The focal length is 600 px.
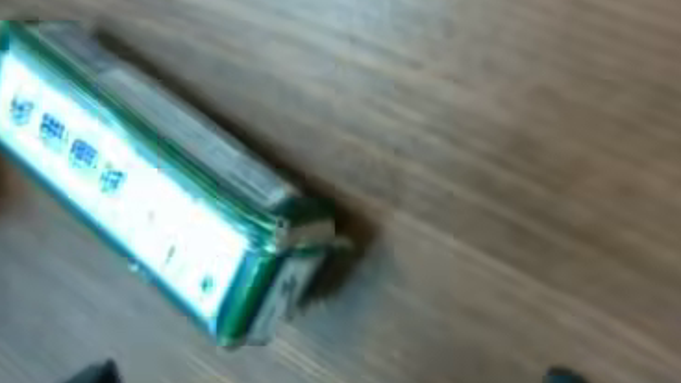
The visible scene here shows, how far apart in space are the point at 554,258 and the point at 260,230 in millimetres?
57

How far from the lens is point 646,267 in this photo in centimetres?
10.8

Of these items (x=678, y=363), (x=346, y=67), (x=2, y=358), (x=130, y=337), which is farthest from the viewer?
(x=2, y=358)

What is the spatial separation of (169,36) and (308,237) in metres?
0.067

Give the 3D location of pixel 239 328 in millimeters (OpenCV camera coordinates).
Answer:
(-21, 28, 123)

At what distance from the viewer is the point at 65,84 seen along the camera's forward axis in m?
0.135

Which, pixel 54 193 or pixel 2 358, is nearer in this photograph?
pixel 54 193

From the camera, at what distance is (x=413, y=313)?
0.431 ft

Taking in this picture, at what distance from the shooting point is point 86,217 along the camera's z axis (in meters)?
0.138

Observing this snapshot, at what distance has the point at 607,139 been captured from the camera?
107 mm

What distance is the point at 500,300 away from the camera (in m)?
0.122

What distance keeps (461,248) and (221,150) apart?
0.182 ft

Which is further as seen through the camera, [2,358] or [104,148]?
[2,358]

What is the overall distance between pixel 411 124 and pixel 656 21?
48mm

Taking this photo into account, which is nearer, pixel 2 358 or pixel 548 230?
pixel 548 230

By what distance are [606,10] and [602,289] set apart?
0.050 metres

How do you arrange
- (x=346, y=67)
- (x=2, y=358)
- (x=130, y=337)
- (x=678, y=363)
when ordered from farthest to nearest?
(x=2, y=358) > (x=130, y=337) > (x=346, y=67) > (x=678, y=363)

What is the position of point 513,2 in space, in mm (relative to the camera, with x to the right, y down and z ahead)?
(32, -35, 111)

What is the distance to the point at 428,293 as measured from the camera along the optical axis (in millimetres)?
129

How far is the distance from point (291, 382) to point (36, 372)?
0.346 feet

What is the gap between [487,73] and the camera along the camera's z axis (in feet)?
0.379

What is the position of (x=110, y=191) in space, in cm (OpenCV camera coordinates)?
(-5.2, 0.0, 13.3)

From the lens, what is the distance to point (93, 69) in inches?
5.49
